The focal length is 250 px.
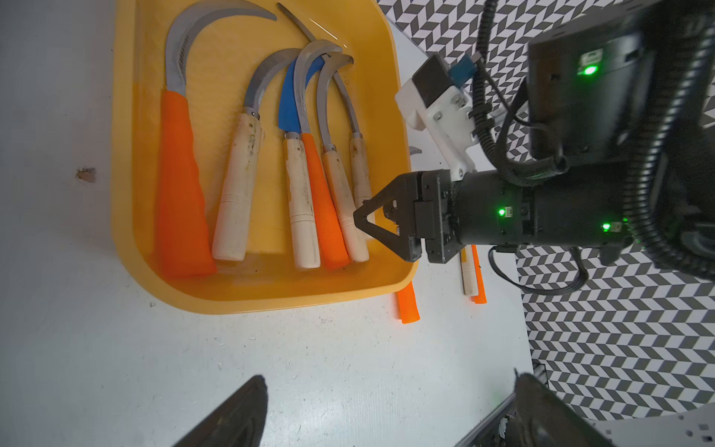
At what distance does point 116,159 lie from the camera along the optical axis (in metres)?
0.13

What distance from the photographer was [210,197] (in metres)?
0.22

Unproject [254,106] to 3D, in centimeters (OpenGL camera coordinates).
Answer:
(-11.8, 12.1, -25.4)

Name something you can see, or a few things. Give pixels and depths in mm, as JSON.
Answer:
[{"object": "yellow tray", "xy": [127, 175], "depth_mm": 134}]

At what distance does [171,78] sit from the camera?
211mm

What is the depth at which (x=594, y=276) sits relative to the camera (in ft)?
1.99

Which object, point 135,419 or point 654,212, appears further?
point 135,419

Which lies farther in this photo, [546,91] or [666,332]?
[666,332]

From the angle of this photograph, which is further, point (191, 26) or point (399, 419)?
point (399, 419)

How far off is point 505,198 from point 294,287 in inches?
7.17

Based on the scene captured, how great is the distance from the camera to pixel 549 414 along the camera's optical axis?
6.8cm

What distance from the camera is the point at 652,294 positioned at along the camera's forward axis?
0.54 meters

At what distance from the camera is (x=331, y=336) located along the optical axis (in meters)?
0.28

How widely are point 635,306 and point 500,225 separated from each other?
0.64 m

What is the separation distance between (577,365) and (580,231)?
676 mm

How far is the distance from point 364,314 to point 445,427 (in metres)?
0.23

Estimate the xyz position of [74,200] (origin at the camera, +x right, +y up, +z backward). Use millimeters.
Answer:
(-200, 21, -168)

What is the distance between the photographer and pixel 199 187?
0.21 m
